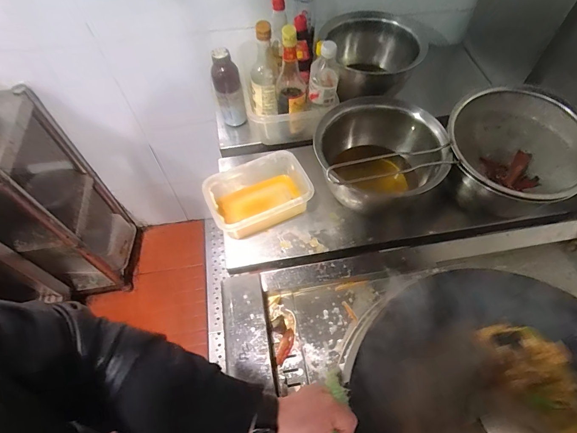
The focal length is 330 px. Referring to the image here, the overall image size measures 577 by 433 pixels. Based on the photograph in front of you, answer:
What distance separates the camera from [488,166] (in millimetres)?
715

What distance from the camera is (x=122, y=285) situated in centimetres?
145.1

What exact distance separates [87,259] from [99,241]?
216 mm

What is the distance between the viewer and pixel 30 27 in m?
0.870

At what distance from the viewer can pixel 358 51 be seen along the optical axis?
3.178 ft

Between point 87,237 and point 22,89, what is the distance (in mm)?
654

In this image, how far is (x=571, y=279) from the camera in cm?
68.7

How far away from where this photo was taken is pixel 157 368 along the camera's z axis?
34.3 cm

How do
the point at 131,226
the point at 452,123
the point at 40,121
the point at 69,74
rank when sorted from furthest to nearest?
1. the point at 131,226
2. the point at 40,121
3. the point at 69,74
4. the point at 452,123

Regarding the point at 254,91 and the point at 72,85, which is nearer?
the point at 254,91

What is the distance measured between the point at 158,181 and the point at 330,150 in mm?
978

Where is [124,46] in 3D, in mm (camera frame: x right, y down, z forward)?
(-441, -459, 954)

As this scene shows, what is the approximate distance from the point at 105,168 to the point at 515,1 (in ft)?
4.876

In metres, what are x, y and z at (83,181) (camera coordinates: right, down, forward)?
(-0.758, -0.128, 1.284)

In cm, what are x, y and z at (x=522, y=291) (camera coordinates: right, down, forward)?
(33.4, 10.7, 45.8)

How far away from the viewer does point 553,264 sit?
2.292 ft

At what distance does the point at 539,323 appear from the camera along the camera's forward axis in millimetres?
456

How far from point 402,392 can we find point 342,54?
0.913 m

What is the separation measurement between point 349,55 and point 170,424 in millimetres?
982

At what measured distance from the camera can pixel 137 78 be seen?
105.6 centimetres

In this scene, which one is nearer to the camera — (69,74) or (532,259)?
(532,259)

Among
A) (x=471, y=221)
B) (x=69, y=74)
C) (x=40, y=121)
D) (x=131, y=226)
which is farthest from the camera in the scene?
(x=131, y=226)

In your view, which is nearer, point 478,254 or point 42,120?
point 478,254
